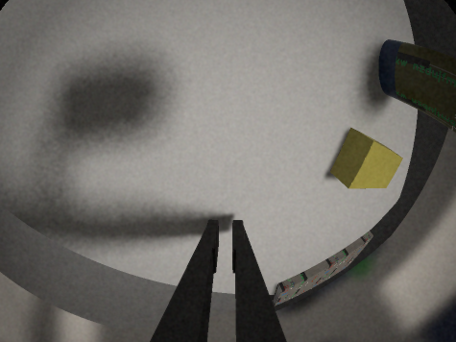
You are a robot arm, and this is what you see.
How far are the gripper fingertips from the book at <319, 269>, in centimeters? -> About 26.8 cm.
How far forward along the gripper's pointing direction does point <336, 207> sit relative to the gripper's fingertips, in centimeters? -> About 5.0 cm.
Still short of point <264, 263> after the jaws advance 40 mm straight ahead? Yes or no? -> Yes.
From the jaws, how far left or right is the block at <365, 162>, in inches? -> Right by 3.8 in.
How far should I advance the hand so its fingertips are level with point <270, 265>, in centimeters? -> About 6.1 cm.
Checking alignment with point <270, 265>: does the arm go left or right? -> Right.
